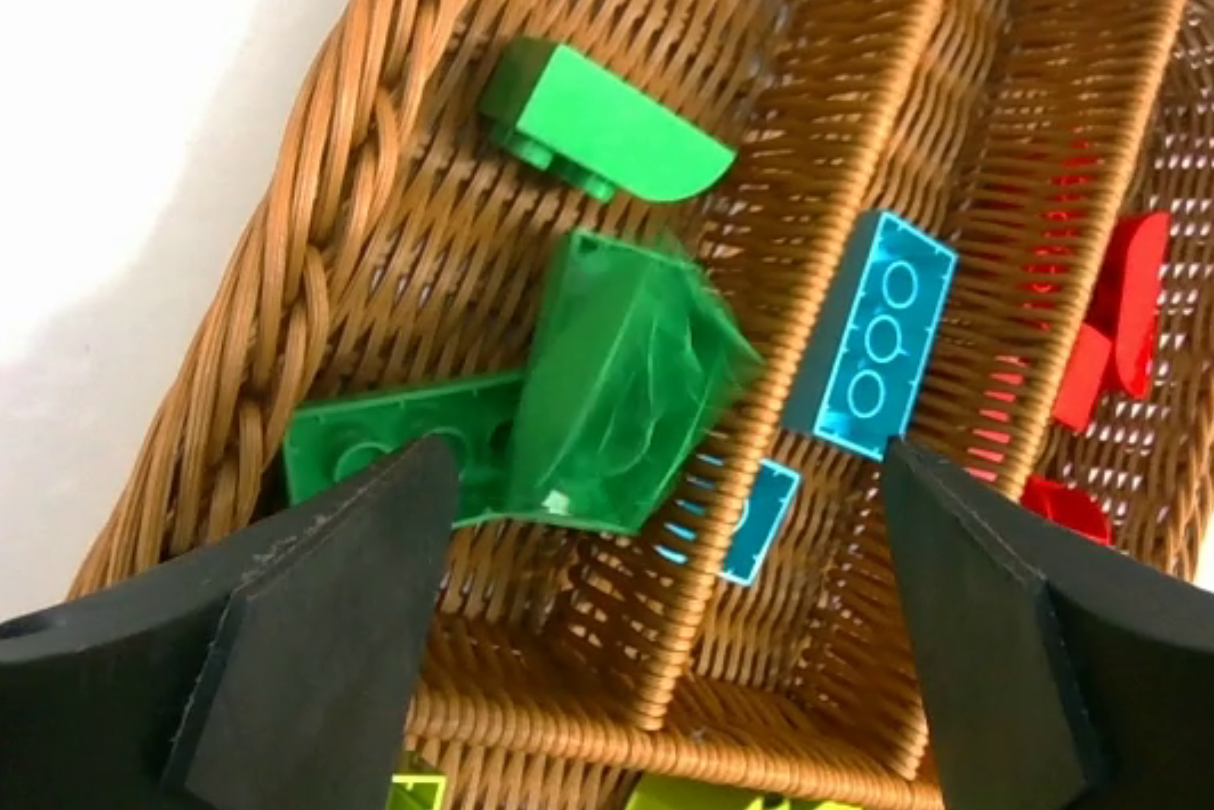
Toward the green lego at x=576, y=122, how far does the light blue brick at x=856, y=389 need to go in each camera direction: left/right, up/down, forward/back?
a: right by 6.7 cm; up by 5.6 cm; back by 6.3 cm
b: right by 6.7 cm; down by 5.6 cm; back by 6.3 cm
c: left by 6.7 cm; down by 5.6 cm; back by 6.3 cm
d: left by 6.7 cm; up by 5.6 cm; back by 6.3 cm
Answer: d: left by 6.7 cm; up by 5.6 cm; back by 6.3 cm
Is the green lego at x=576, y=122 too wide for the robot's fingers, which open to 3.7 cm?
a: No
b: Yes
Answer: a: No
